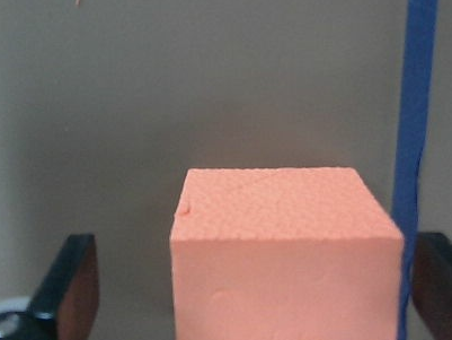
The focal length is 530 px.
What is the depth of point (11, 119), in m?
0.190
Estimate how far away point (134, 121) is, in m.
0.189
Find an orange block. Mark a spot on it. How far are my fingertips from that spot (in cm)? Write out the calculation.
Where the fingertips would meet: pixel (253, 248), depth ~ 15.9 cm
Orange block: pixel (287, 254), depth ~ 13.3 cm
Ahead = object depth - fingertip depth = 13.3 - 15.9 = -2.6 cm
Right of the fingertips ~ 0.7 cm
Down from the fingertips ~ -0.5 cm
Distance = sqrt(ahead**2 + right**2 + down**2) = sqrt((-2.6)**2 + 0.7**2 + (-0.5)**2) = 2.7 cm
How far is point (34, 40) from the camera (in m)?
0.185
